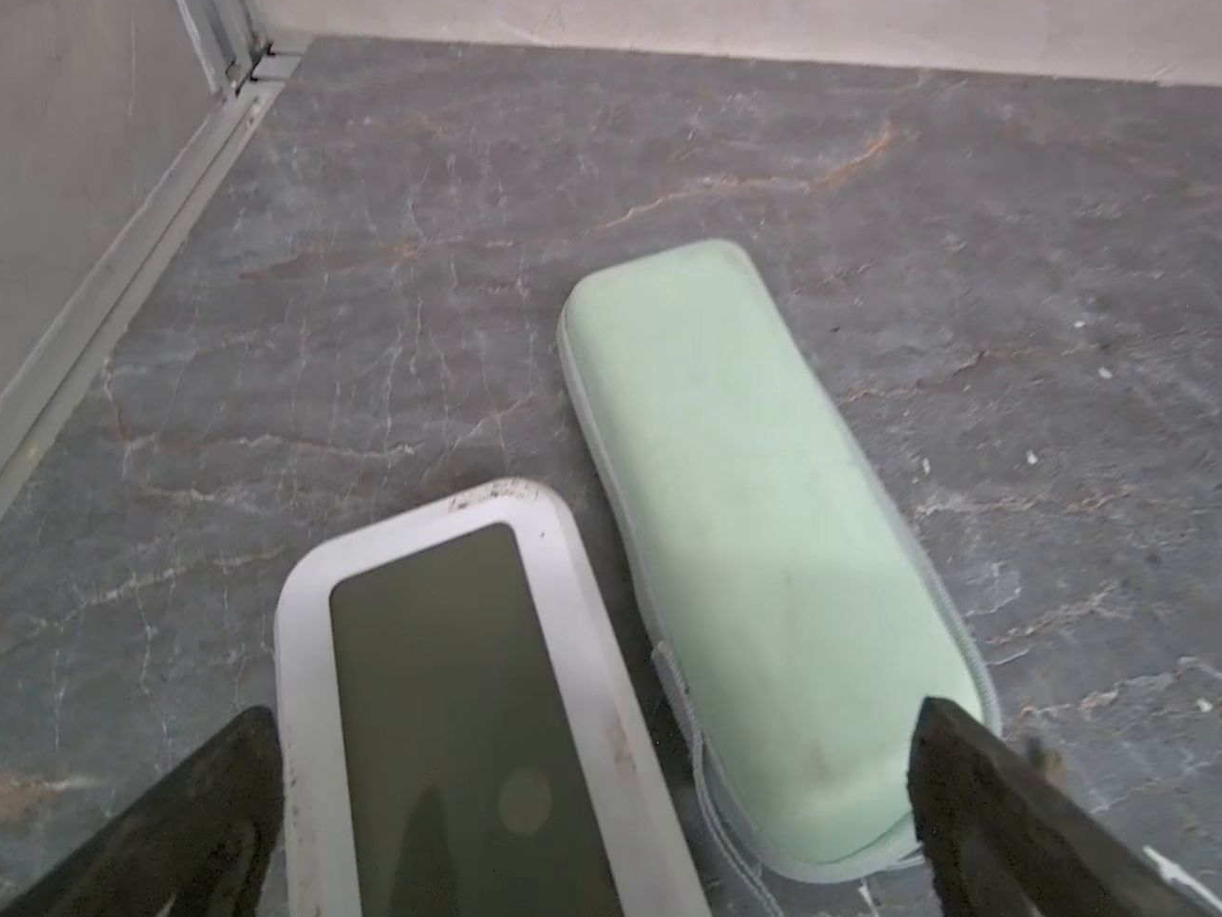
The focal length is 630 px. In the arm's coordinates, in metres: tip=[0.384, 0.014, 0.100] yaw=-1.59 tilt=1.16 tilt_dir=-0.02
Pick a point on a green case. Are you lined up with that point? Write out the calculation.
Green case: pixel (751, 537)
Going straight down, the gripper lands at: (593, 801)
Offset right in the image ≈ 0.042 m
Offset up in the image ≈ 0.057 m
Image right, in the arm's axes = (cos(yaw), sin(yaw)) = (cos(-1.59), sin(-1.59)) = (-0.019, -1.000)
Image up, in the arm's axes = (-sin(yaw), cos(yaw)) = (1.000, -0.019)
Move = offset right * image right + offset up * image up = 0.042 * (-0.019, -1.000) + 0.057 * (1.000, -0.019) = (0.056, -0.043) m
New position = tip + move = (0.384, 0.014) + (0.056, -0.043) = (0.440, -0.029) m
Distance to move = sqrt(0.056^2 + (-0.043)^2) = 0.071 m
Lined up (within 0.02 m)? 0.071 >= 0.02, so no
